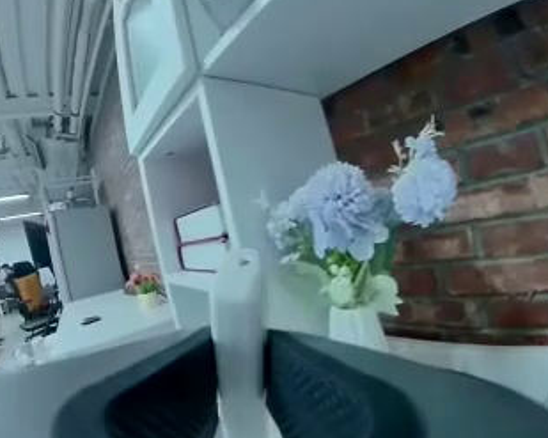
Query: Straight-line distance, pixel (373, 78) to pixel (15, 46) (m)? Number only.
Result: 2.746
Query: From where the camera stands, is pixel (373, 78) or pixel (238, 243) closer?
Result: pixel (238, 243)
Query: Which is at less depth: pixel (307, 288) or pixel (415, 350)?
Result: pixel (307, 288)
